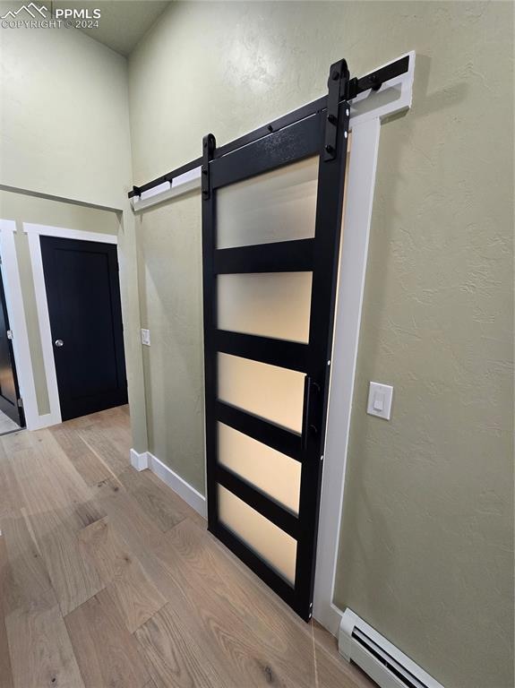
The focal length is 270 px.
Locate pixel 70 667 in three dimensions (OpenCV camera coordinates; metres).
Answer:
(-0.77, 1.34, 1.10)

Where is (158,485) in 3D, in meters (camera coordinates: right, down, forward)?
(-0.80, 1.16, 2.19)

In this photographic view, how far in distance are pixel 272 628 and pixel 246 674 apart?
0.20 m

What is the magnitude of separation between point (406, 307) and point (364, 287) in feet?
0.52

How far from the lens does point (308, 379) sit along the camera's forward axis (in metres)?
1.05

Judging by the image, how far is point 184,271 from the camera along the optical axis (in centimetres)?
170

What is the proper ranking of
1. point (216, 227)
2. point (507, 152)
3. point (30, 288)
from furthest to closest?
point (30, 288), point (216, 227), point (507, 152)

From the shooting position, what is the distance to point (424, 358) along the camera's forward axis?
2.87ft

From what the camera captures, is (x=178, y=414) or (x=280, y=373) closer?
(x=280, y=373)

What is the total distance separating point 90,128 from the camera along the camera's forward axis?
1.77 m

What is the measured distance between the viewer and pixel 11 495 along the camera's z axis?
2039mm

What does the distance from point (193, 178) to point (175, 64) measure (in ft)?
2.22

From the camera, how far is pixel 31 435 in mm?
2900

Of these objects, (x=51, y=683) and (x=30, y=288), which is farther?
(x=30, y=288)

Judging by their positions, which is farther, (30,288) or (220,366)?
(30,288)

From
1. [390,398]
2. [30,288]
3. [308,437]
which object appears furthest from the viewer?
[30,288]

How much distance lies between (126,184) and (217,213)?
1.08 metres

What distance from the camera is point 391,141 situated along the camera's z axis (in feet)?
2.84

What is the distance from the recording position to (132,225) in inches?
79.4

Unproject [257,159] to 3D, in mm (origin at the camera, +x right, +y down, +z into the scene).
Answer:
(0, -803, 1161)

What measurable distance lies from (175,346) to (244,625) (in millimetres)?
1536

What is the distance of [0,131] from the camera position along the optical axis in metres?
1.48

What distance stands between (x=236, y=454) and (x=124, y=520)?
3.40ft
